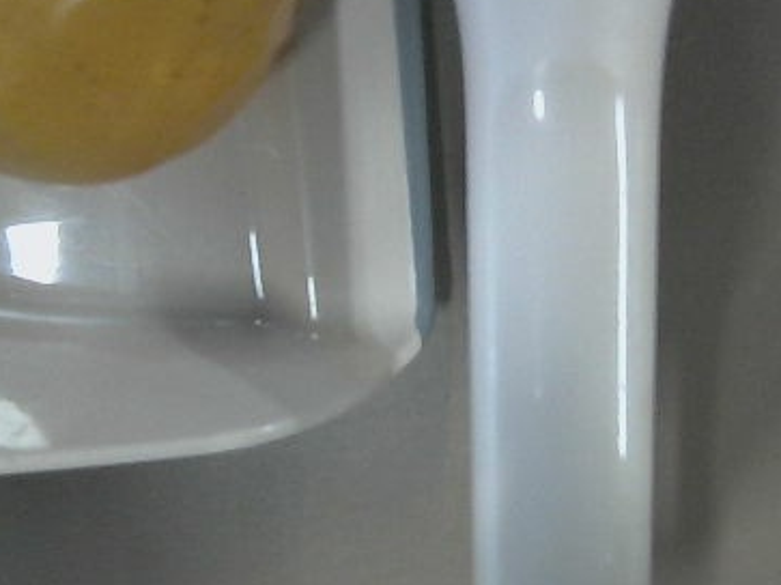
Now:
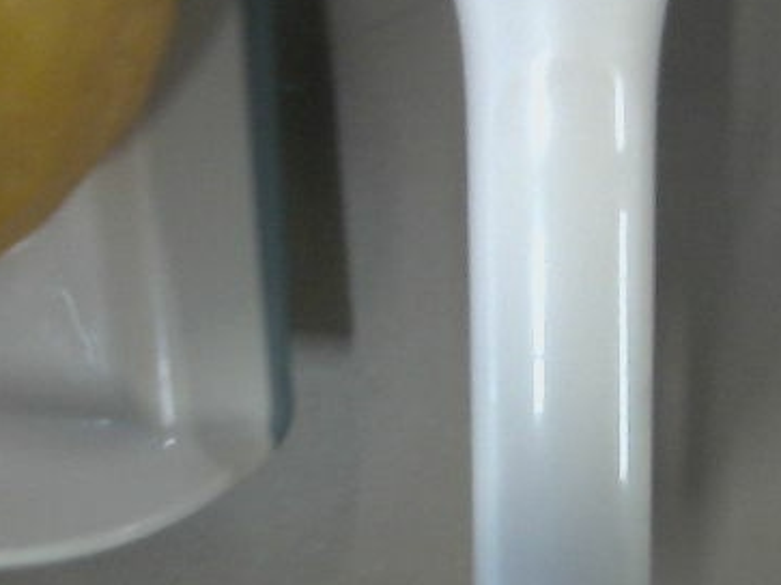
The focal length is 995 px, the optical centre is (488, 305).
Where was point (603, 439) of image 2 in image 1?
moved
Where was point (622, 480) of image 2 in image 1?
moved
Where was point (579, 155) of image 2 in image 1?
moved
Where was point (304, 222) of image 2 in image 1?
hidden
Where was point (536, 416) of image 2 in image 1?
moved
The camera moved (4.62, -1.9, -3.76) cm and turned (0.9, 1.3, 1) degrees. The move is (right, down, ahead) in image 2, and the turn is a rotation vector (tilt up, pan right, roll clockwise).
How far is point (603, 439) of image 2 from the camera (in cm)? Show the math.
Match in image 1: it moved, so can't triangulate
Estimated depth ≈ 13.6 cm
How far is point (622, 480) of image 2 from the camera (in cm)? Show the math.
Match in image 1: it moved, so can't triangulate
Estimated depth ≈ 13.7 cm
